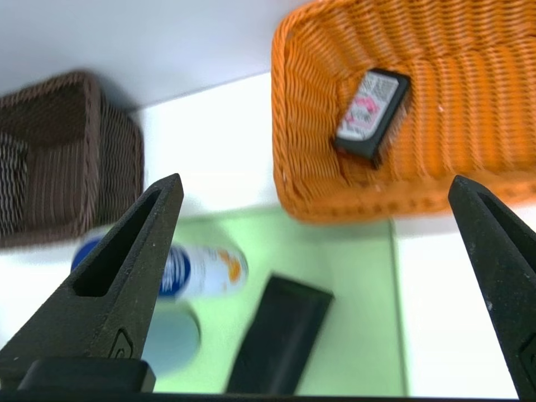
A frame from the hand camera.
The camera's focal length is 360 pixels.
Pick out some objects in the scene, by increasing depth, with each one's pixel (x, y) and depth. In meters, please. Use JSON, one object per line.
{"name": "black rectangular object", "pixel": [369, 147], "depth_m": 0.308}
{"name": "black rectangular object", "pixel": [274, 353], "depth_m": 0.328}
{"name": "green mat", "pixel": [357, 351], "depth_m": 0.337}
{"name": "light blue round object", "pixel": [173, 337], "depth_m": 0.364}

